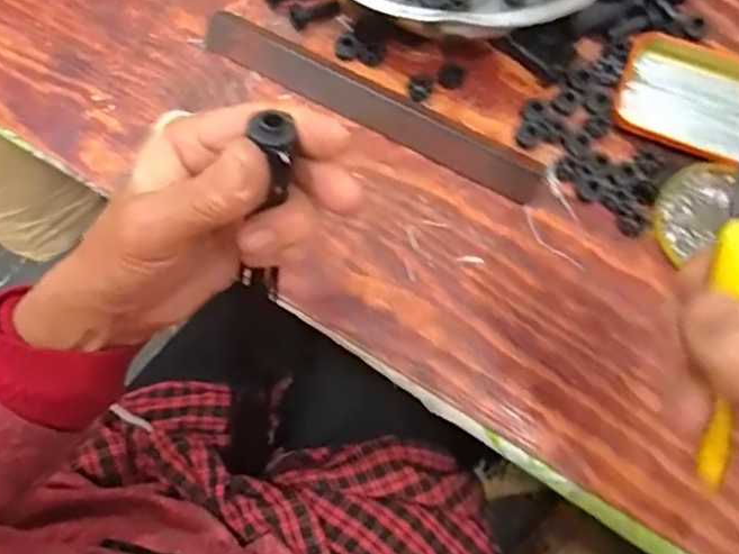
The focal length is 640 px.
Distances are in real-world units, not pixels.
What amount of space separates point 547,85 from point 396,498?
34.0 cm

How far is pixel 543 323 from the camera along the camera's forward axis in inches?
17.21

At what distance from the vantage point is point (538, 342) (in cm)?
43.5

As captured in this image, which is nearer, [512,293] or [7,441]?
[7,441]

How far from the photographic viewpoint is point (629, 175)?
0.449 meters

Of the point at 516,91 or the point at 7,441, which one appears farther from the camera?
the point at 516,91

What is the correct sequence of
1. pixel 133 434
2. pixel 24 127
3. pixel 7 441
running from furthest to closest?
pixel 133 434
pixel 24 127
pixel 7 441

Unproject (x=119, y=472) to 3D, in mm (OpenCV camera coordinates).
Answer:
(-198, 154, 511)

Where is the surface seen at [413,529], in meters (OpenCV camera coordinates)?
(0.034, 0.199, 0.522)

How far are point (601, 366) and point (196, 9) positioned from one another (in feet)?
1.302

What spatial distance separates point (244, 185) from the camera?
0.748 feet

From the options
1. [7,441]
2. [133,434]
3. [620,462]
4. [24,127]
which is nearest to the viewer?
[7,441]

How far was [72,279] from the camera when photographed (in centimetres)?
27.6

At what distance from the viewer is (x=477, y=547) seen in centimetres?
54.3

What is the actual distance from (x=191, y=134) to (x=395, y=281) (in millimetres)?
209

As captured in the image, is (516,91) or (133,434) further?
(133,434)

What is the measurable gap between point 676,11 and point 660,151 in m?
0.120

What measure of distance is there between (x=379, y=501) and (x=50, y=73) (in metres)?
0.419

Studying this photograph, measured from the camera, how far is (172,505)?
496 millimetres

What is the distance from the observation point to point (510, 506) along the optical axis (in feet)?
3.745

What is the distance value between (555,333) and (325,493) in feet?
0.744

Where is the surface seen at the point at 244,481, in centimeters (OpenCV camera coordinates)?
(-10.0, 16.2, 51.7)

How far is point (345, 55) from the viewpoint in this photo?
46.9 centimetres
